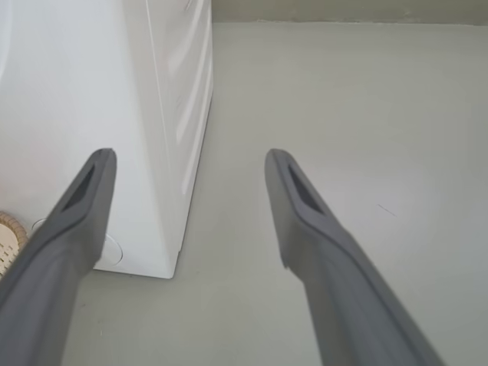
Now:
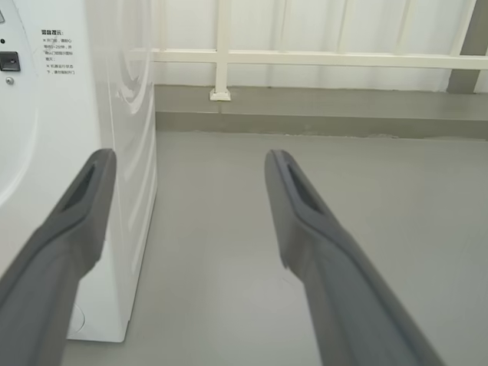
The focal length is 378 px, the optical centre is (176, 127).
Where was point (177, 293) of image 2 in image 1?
[239, 218]
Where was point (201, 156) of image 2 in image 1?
[266, 52]
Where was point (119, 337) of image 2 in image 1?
[167, 273]
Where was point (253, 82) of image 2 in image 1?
out of view
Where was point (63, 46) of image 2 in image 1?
out of view
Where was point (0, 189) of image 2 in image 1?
out of view
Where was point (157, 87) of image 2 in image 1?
out of view
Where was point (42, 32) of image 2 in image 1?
out of view
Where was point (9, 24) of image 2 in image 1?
out of view
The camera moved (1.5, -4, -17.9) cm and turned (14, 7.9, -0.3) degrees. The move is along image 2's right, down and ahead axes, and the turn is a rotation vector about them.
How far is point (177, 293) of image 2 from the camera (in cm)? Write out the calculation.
Same point in image 1: (239, 218)
Lens distortion: small
Without the rotation = (239, 218) rotated by (-14, -7.9, 0.3) degrees = (189, 322)
Disparity in y = 322 - 293 = 29 px
Pixels from centre = 322 - 127 = 195 px
Depth = (focal length * move down - pixels from centre * move ahead) / disparity = (378 * (-4) - 195 * (-17.9)) / 29 = (-1512 - (-3490.5)) / 29 = 1978.5 / 29 = 68.2 cm
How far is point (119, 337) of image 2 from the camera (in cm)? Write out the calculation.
Same point in image 1: (167, 273)
Lens distortion: small
Without the rotation = (167, 273) rotated by (-14, -7.9, 0.3) degrees = (108, 396)
Disparity in y = 396 - 337 = 59 px
Pixels from centre = 396 - 127 = 269 px
Depth = (focal length * move down - pixels from centre * move ahead) / disparity = (378 * (-4) - 269 * (-17.9)) / 59 = (-1512 - (-4815.1)) / 59 = 3303.1 / 59 = 56.0 cm
